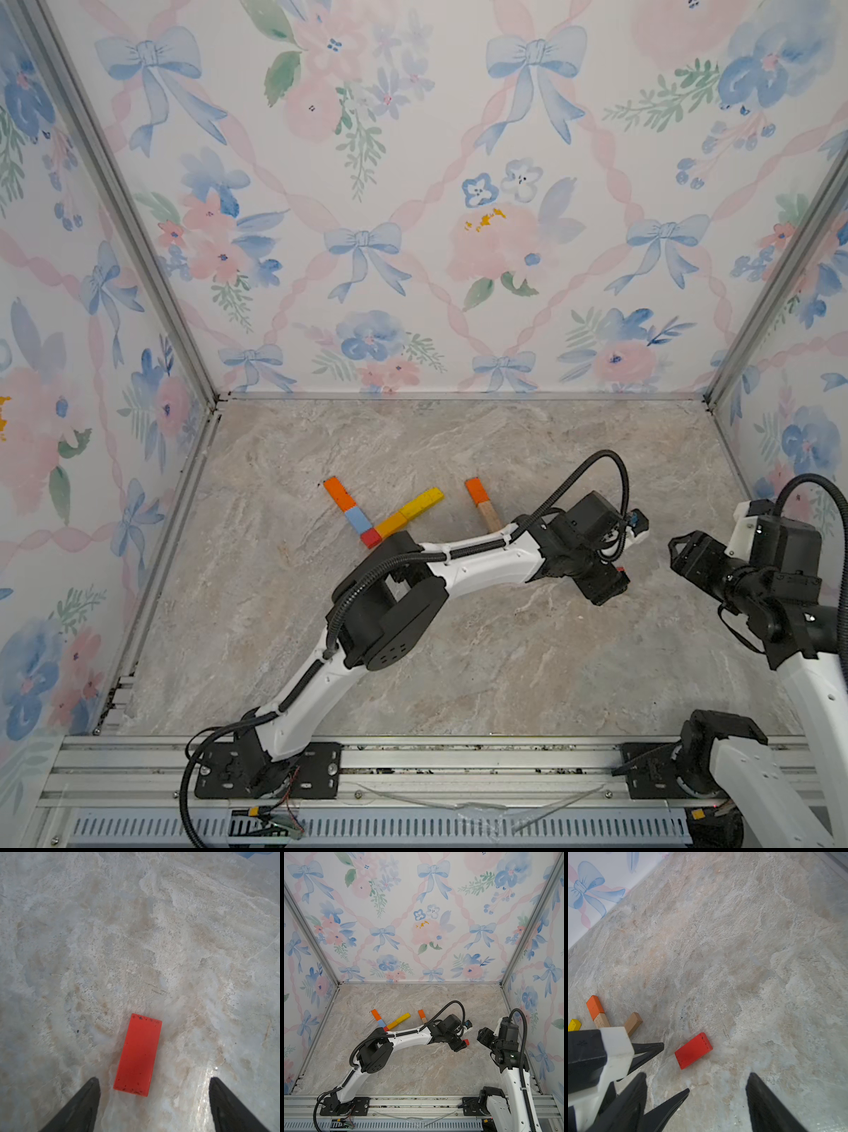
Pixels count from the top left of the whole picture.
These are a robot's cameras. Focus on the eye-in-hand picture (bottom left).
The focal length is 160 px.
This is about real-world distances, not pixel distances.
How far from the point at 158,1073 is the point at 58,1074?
0.089 metres

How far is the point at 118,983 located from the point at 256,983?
6.50 inches

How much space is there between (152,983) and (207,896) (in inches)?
5.70

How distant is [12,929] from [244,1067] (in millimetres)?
278

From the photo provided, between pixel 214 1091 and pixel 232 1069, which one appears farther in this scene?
pixel 232 1069

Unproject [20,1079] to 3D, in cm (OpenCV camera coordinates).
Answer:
(-10.1, 6.9, 14.3)

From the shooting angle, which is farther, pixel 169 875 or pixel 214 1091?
pixel 169 875

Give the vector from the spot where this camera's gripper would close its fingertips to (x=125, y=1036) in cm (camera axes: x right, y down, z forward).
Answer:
(-2.3, -1.1, 6.2)

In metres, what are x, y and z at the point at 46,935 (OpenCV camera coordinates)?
(-0.099, -0.057, 0.181)

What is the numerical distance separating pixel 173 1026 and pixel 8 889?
233 millimetres

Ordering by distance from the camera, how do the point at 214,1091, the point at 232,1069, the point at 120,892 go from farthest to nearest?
the point at 120,892 > the point at 232,1069 > the point at 214,1091

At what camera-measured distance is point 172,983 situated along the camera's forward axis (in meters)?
0.173

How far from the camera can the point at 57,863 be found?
0.686ft

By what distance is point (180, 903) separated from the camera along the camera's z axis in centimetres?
20.4

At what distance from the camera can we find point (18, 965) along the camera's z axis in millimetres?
171

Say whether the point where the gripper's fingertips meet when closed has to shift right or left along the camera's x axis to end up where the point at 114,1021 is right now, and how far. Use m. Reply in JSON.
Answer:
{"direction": "left", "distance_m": 0.034}

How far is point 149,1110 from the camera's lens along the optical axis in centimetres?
13.9

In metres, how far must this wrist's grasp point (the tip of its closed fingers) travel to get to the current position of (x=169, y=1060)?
0.061

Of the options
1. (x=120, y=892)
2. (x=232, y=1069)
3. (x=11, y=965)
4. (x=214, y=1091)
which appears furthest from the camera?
(x=120, y=892)

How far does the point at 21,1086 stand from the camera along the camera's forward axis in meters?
0.141

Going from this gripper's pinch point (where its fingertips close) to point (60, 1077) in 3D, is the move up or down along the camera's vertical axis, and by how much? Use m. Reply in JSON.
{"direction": "down", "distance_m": 0.018}

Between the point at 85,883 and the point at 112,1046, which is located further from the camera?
the point at 85,883

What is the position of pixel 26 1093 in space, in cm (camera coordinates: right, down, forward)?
(-9.3, 8.0, 14.0)

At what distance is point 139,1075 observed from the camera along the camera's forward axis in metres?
0.133

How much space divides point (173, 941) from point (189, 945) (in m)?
0.021

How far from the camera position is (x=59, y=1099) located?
140 millimetres

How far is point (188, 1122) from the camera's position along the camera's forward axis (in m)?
0.137
